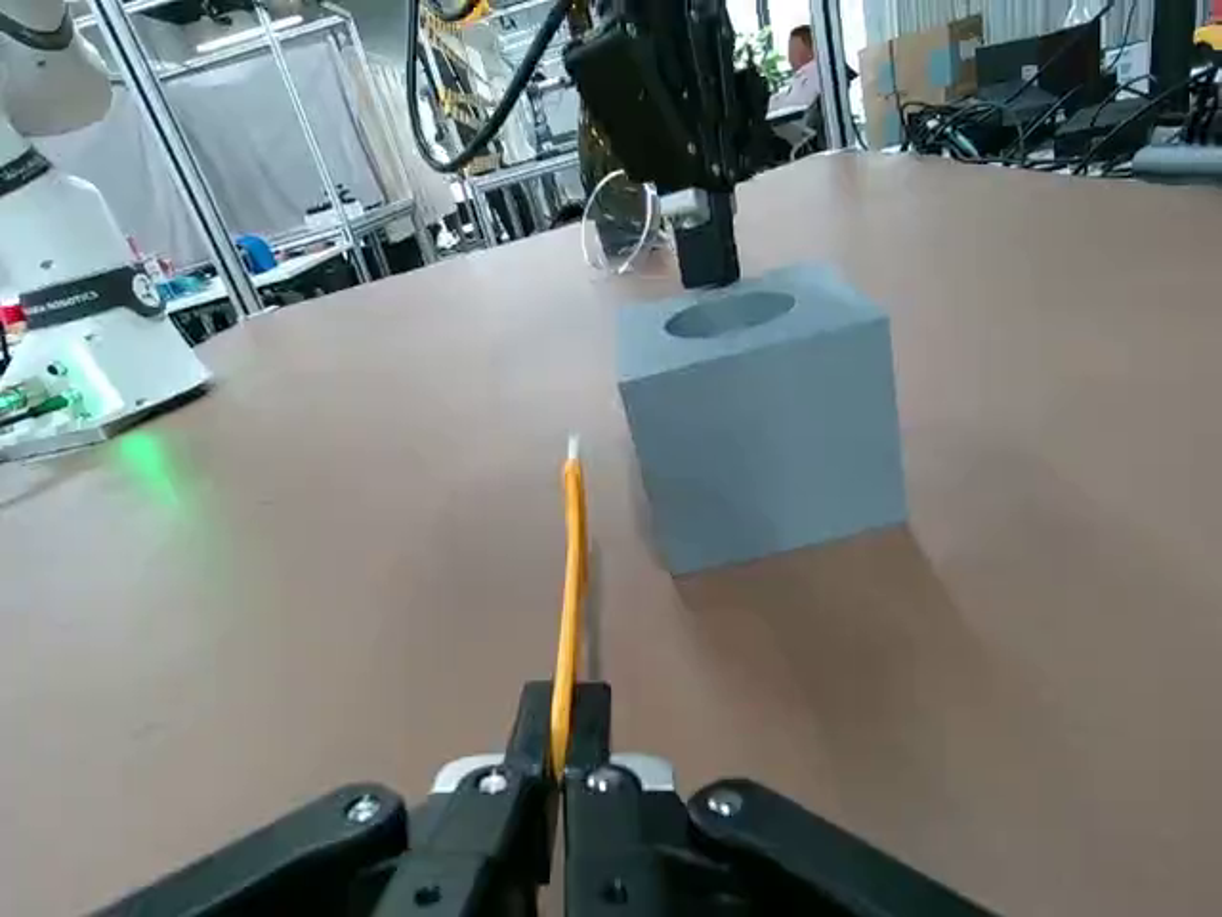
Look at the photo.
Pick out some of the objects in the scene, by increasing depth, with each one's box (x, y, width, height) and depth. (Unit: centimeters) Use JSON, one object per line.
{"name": "gray block with hole", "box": [619, 266, 288, 309], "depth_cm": 24.5}
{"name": "black monitor", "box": [976, 17, 126, 86], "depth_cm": 99.5}

